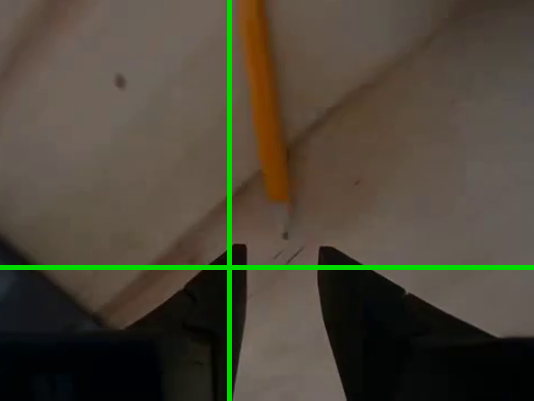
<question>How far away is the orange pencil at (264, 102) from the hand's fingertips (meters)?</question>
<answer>around 0.051 m</answer>
